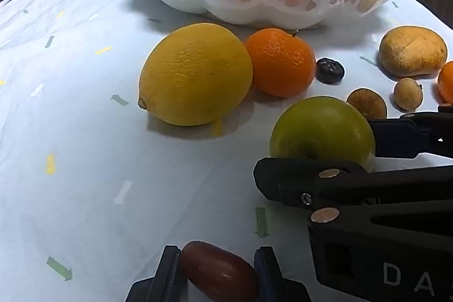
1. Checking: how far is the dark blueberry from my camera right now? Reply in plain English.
I'd say 19.7 cm.
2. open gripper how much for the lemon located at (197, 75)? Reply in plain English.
It measures about 5.3 cm.
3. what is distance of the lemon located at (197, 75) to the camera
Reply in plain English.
That's 14.2 cm.
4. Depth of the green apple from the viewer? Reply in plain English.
It's 12.0 cm away.
